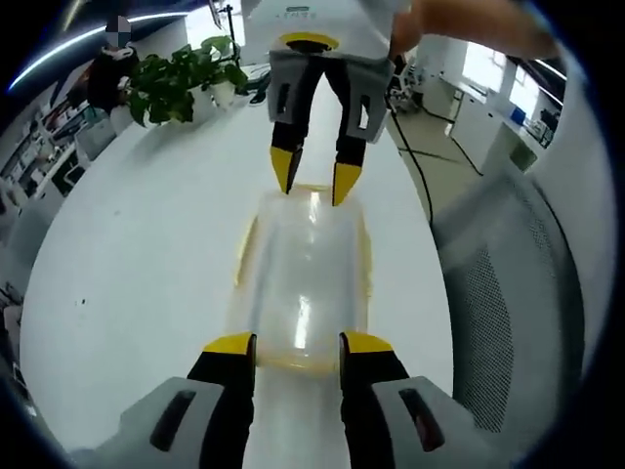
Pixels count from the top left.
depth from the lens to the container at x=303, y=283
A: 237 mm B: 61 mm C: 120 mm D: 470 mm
A: 237 mm
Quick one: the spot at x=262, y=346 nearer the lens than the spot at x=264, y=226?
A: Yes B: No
A: Yes
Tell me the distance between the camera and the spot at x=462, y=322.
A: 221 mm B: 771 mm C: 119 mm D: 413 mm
A: 221 mm
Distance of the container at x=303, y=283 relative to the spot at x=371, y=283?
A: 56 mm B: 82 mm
B: 82 mm
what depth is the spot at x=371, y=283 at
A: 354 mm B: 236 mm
B: 236 mm
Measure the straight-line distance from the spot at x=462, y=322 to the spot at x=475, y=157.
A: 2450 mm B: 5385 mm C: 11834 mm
A: 2450 mm
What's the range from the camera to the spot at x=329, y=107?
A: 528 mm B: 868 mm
A: 528 mm
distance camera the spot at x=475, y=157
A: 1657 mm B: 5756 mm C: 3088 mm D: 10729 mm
A: 1657 mm
